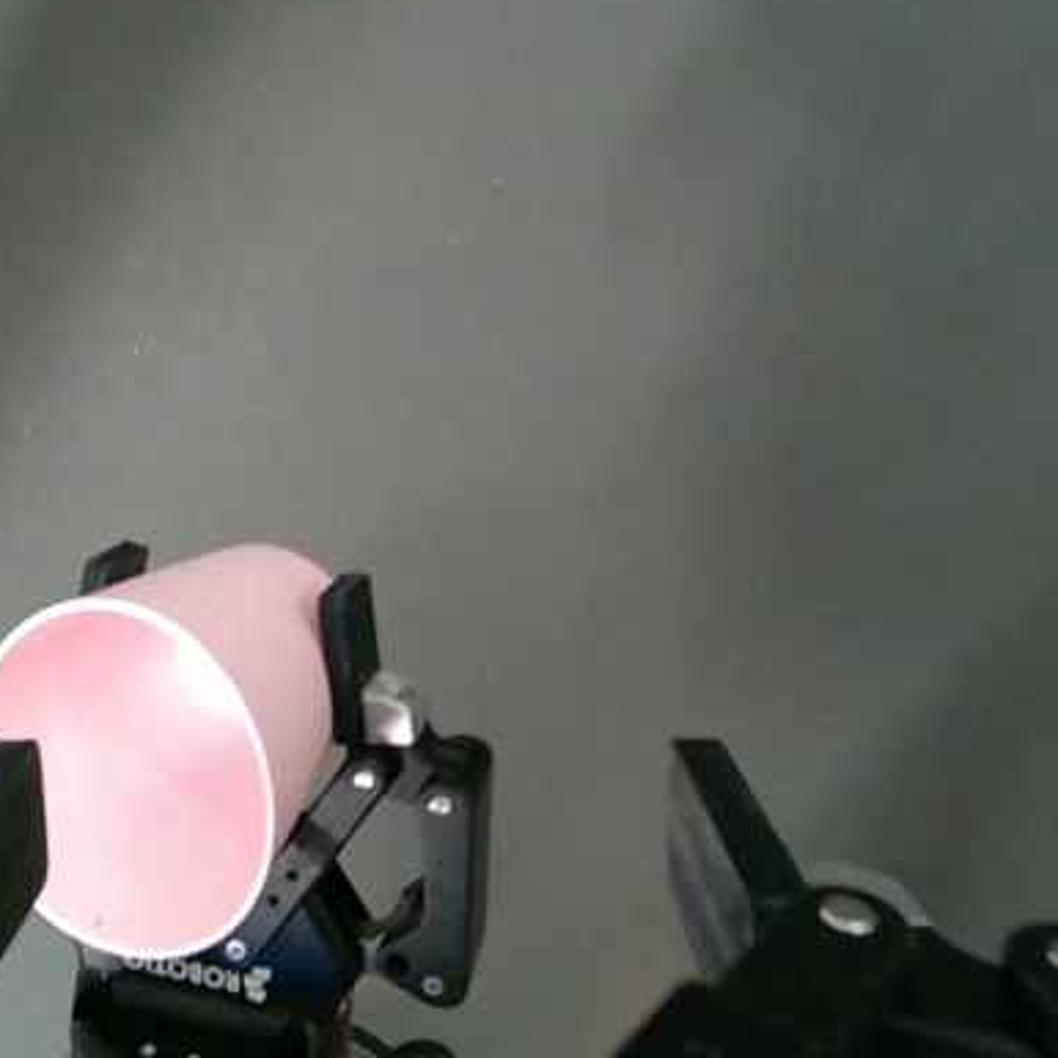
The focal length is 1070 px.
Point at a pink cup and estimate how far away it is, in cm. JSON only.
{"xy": [169, 693], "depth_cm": 27.1}
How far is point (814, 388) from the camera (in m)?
0.602
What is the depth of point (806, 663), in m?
0.669
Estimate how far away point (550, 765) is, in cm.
72.6
